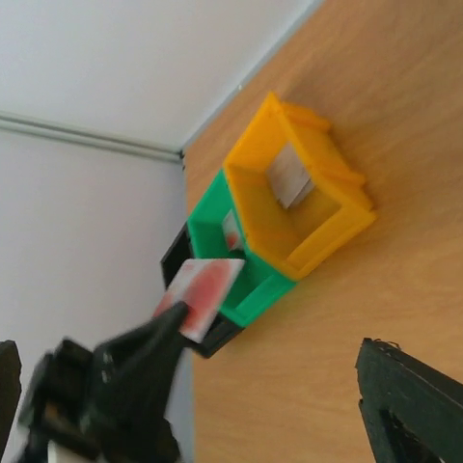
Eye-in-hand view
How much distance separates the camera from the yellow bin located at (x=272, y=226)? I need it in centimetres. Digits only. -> 45.5
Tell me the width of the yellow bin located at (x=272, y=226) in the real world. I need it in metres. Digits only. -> 0.132
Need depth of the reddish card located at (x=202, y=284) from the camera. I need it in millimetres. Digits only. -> 256
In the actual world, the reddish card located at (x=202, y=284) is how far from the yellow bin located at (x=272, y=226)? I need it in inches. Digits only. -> 8.8
